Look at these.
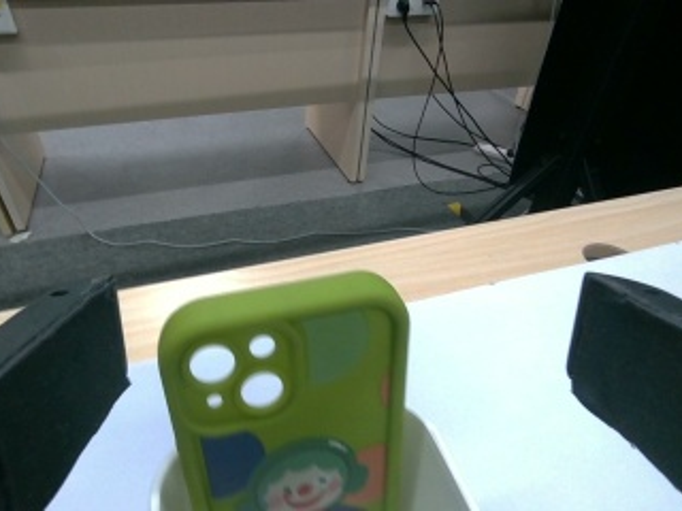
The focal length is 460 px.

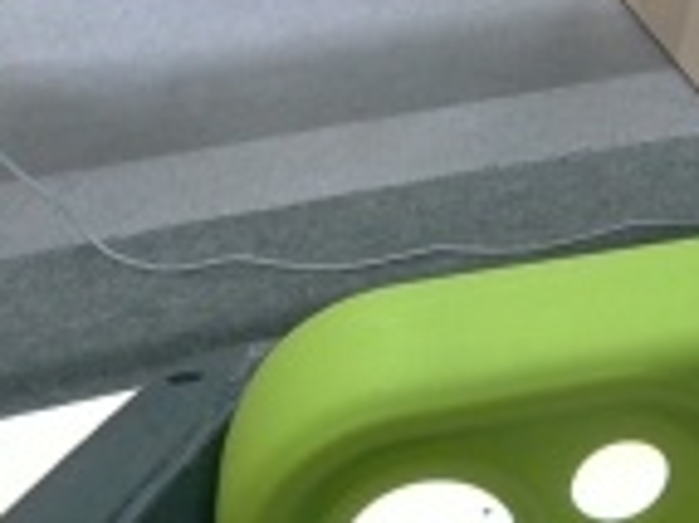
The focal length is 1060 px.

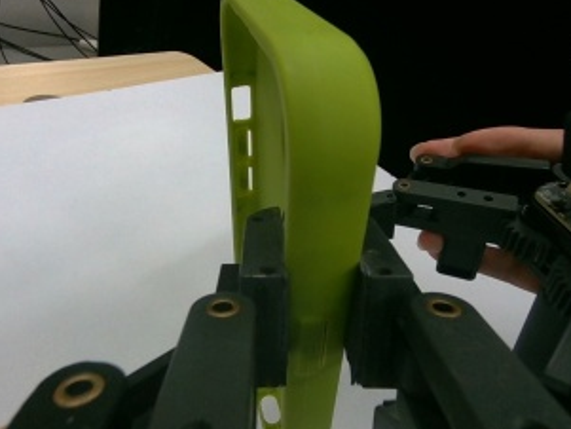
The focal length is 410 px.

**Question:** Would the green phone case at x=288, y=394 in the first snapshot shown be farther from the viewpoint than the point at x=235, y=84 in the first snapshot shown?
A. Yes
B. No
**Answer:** B.

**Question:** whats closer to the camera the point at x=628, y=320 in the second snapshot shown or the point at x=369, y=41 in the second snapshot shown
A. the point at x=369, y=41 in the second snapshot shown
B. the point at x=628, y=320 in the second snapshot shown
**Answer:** B.

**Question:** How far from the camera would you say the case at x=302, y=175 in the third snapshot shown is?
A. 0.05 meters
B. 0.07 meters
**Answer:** B.

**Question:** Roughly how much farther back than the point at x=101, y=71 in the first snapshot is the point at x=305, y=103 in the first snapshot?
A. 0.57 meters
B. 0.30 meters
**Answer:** B.

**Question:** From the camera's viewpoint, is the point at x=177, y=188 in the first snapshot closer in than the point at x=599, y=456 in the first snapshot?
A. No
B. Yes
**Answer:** A.

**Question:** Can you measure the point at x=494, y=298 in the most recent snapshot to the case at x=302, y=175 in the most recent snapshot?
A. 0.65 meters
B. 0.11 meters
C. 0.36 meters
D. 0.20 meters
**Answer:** C.

